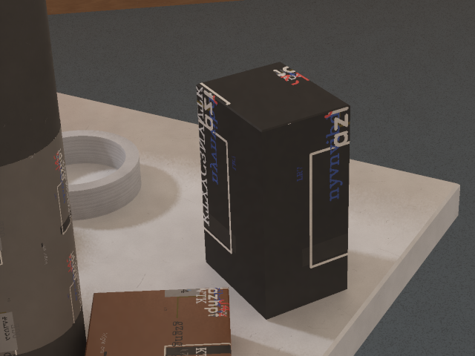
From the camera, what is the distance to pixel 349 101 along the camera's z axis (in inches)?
119.17

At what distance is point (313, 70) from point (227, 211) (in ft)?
8.263

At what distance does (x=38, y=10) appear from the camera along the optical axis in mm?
565

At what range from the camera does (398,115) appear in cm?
295.0

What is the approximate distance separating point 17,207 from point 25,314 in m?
0.065

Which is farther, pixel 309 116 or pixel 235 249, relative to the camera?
pixel 235 249

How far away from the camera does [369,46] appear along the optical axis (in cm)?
334.2

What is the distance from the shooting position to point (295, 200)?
2.254ft

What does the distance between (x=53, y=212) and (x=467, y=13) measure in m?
3.078

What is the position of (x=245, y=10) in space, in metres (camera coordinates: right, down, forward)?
(0.024, -0.524, 3.625)

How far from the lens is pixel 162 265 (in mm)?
774

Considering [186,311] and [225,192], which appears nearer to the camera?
[186,311]

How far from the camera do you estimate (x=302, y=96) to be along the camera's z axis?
0.689 metres

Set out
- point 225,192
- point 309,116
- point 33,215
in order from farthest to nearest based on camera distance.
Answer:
point 225,192 > point 309,116 > point 33,215

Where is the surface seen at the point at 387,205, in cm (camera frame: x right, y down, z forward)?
(10.7, 1.9, 83.3)

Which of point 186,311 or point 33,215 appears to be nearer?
point 33,215

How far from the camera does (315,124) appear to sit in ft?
2.198

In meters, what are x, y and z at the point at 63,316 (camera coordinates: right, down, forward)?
(-0.096, 0.076, 0.641)

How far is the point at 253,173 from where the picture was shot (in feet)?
2.216

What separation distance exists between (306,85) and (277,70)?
0.094ft

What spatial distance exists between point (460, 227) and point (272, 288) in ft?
5.989

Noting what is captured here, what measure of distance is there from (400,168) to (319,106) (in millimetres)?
2057

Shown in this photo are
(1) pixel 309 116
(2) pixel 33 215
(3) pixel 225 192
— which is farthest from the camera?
(3) pixel 225 192
